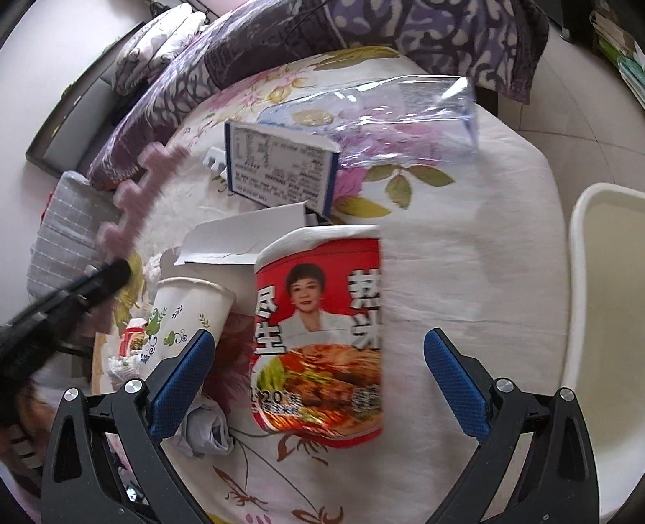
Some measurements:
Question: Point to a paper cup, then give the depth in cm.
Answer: (187, 310), 14.3 cm

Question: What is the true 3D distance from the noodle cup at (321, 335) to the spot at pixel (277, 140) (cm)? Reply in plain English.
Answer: About 11.1 cm, straight-line.

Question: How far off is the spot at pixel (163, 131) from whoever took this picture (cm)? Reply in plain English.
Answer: That's 52.8 cm.

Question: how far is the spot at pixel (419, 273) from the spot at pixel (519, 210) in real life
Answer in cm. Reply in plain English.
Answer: 7.2 cm

